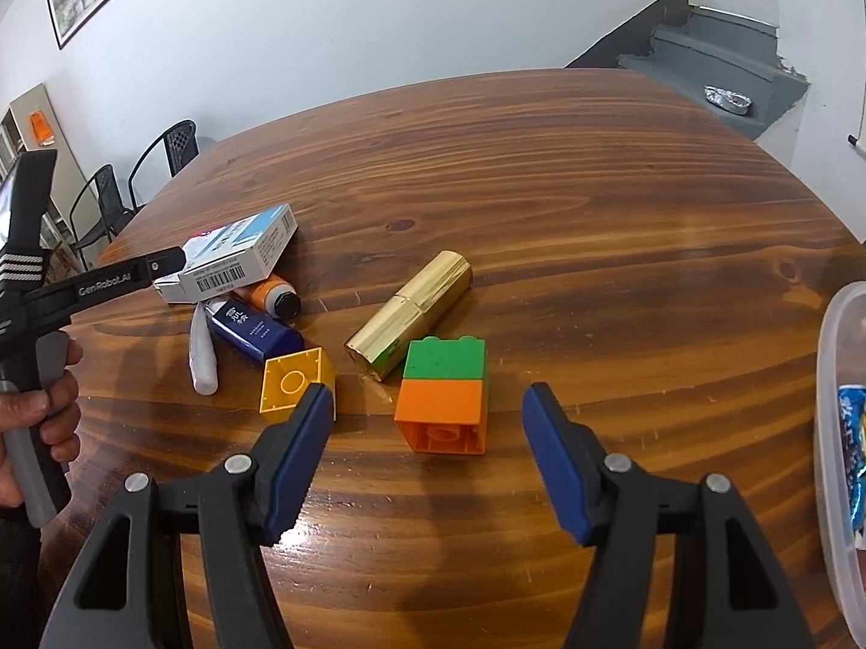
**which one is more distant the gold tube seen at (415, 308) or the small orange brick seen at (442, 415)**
The gold tube

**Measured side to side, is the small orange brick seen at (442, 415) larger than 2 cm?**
Yes

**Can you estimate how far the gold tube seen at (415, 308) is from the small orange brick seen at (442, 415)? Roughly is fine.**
7 cm

